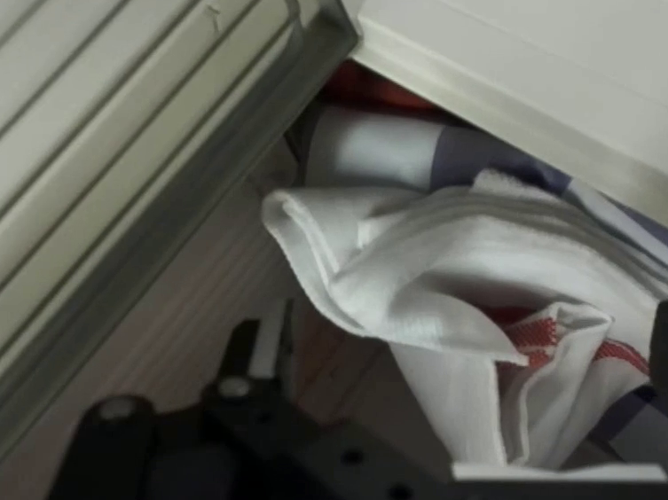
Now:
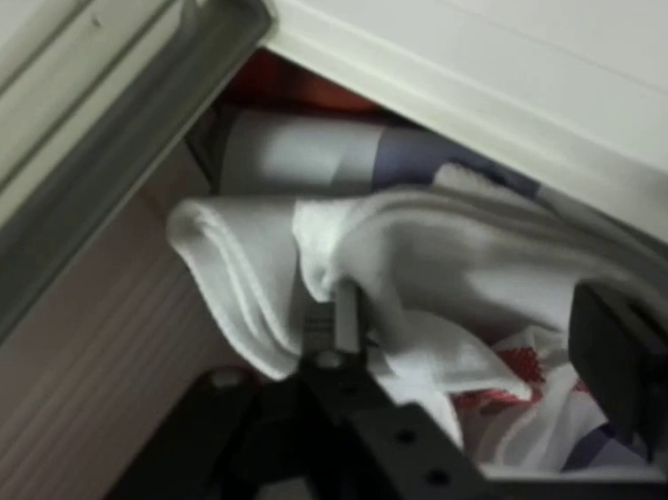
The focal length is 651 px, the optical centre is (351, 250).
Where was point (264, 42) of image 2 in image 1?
[351, 55]
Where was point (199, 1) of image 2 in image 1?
[303, 25]
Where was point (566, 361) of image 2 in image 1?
[589, 326]
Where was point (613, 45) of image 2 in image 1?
[628, 67]
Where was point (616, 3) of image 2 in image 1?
[634, 32]
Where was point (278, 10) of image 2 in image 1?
[363, 30]
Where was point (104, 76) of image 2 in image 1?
[233, 87]
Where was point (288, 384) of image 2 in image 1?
on the gripper
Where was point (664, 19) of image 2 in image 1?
out of view
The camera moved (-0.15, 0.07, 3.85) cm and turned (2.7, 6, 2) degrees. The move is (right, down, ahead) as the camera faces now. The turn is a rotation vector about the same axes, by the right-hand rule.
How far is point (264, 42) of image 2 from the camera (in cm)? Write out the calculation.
In image 1: (351, 55)
Lens distortion: small
Corrected for the turn = (351, 55) rotated by (-2.7, -6, -2) degrees = (277, 88)
Shift in y = 88 - 42 = 46 px
Pixels from centre = 88 - 250 = -162 px
Depth = (focal length * move down - pixels from centre * move ahead) / shift = (651 * 0.07 - (-162) * 3.85) / 46 = (45.57 - (-623.7)) / 46 = 669.27 / 46 = 14.5 cm
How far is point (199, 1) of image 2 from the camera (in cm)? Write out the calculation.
In image 1: (303, 25)
Lens distortion: small
Corrected for the turn = (303, 25) rotated by (-2.7, -6, -2) degrees = (228, 59)
Shift in y = 59 - 1 = 58 px
Pixels from centre = 59 - 250 = -191 px
Depth = (focal length * move down - pixels from centre * move ahead) / shift = (651 * 0.07 - (-191) * 3.85) / 58 = (45.57 - (-735.35)) / 58 = 780.92 / 58 = 13.5 cm
